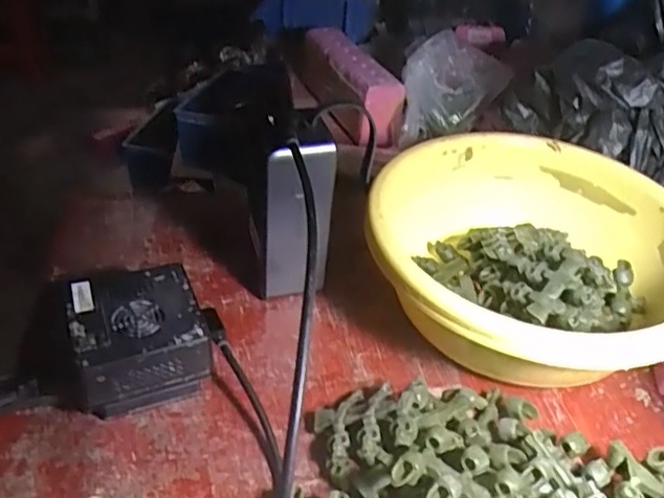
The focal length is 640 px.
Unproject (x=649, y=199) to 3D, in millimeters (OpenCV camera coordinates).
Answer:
(235, -37, 473)

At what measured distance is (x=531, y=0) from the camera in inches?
33.60

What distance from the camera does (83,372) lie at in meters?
0.35

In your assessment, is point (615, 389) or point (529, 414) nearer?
point (529, 414)

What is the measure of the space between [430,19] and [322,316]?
0.54 meters

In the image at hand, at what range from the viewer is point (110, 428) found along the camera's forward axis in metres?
0.38

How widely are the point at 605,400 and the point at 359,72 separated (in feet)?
1.43

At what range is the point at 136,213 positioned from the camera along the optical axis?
53.1cm

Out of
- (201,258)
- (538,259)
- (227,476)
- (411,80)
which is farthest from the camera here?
(411,80)

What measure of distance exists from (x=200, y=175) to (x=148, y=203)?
60.8 centimetres

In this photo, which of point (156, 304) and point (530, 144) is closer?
point (156, 304)

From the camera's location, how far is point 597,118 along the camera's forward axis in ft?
1.75

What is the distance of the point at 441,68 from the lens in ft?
2.20

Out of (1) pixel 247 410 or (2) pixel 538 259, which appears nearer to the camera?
(1) pixel 247 410

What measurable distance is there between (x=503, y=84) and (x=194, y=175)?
2.119 ft

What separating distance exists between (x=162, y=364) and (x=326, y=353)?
11.4 cm

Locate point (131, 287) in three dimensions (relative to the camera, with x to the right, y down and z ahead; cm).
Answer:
(-12.7, 2.4, 40.4)

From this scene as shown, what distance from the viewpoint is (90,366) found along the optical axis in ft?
1.15

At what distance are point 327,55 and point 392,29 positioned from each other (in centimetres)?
32.2

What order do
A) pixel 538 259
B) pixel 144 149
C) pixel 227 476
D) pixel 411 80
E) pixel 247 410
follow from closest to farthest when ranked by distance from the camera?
1. pixel 227 476
2. pixel 247 410
3. pixel 538 259
4. pixel 411 80
5. pixel 144 149

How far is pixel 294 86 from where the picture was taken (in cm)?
80.5

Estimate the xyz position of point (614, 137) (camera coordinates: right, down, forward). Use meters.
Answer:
(0.234, -0.093, 0.532)

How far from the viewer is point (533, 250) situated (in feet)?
1.45
